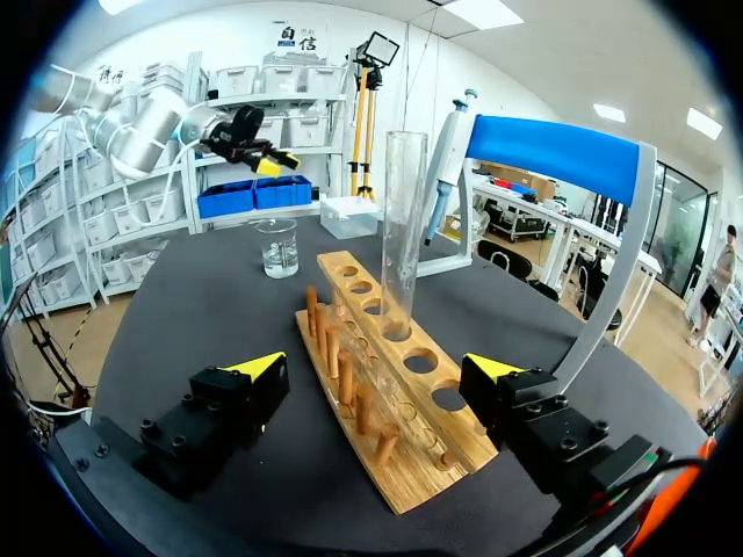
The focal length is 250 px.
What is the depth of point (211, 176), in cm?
171.4
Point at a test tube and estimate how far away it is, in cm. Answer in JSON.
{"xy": [406, 147], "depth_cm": 10.3}
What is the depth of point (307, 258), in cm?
44.1
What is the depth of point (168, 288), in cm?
31.6
